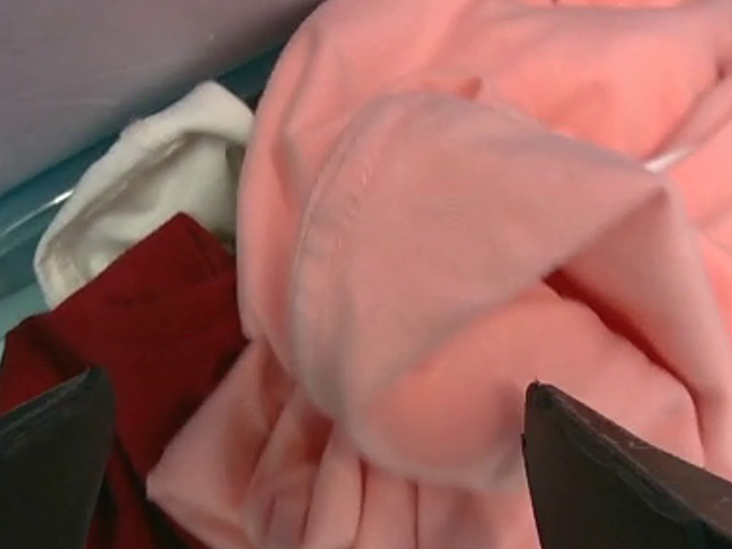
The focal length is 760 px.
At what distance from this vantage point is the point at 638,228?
0.150m

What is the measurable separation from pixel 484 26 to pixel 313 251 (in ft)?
0.327

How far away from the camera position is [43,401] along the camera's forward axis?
121mm

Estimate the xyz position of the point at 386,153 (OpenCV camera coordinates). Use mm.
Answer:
(4, -24, 149)

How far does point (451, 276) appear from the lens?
14.5 cm

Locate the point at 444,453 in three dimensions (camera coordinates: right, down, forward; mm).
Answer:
(16, 37, 156)

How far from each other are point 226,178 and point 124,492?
0.091m

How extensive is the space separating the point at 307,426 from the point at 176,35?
0.107m

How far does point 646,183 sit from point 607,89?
0.254 feet

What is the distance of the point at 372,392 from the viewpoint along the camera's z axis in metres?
0.149

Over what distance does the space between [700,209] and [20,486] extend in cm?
17.7

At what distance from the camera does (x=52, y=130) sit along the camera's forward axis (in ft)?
0.669

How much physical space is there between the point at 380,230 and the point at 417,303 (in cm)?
1.6

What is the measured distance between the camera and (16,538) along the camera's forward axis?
104 mm

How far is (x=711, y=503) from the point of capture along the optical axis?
3.43 inches

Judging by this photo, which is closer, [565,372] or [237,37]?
[565,372]

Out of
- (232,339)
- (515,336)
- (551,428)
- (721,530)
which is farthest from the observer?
(232,339)

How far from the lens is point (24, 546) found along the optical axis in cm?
10.7

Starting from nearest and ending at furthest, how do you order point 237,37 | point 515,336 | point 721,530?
point 721,530
point 515,336
point 237,37

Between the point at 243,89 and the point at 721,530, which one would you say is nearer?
the point at 721,530

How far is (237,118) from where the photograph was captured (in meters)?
0.208

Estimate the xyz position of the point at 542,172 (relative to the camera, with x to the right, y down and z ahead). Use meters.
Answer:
(0.033, -0.019, 0.142)
